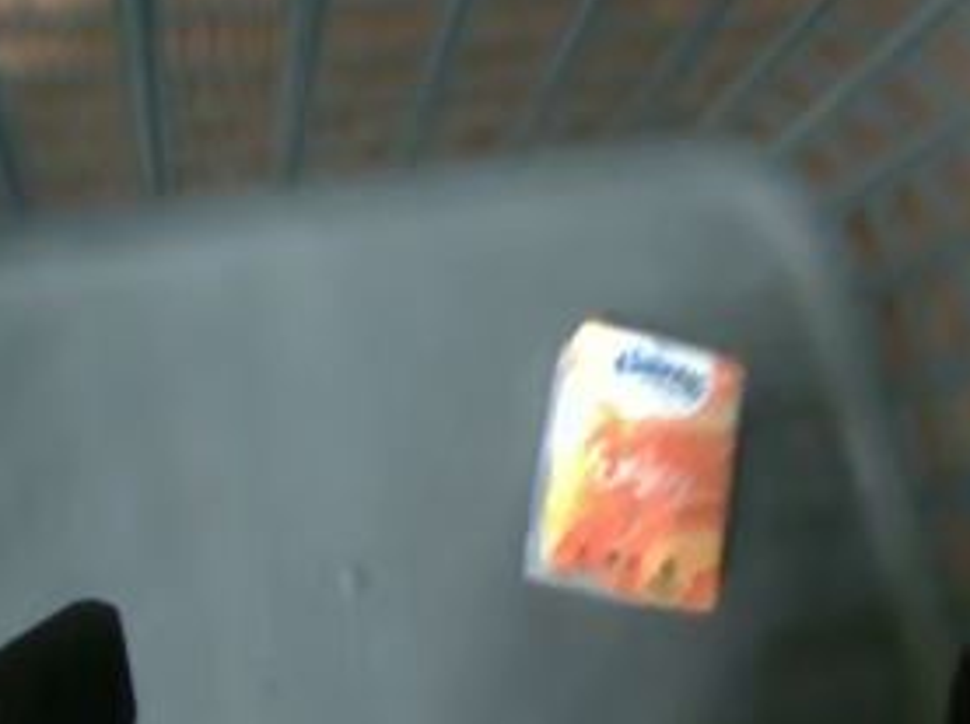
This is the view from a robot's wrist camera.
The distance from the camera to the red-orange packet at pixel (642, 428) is 0.338 m.
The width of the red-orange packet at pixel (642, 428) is 0.056 m.
